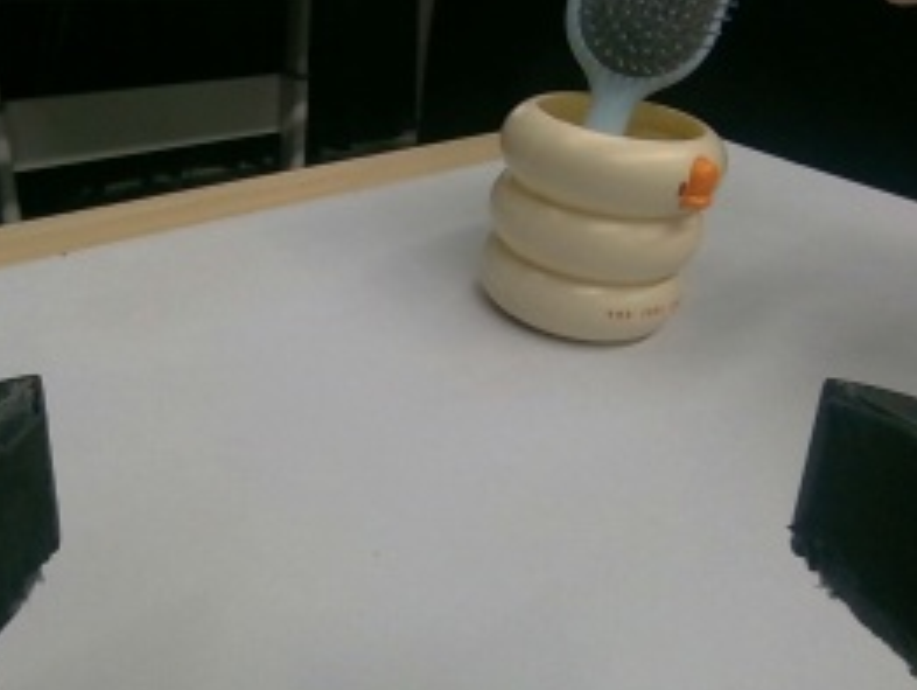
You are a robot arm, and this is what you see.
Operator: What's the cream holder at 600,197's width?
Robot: 9.7 cm
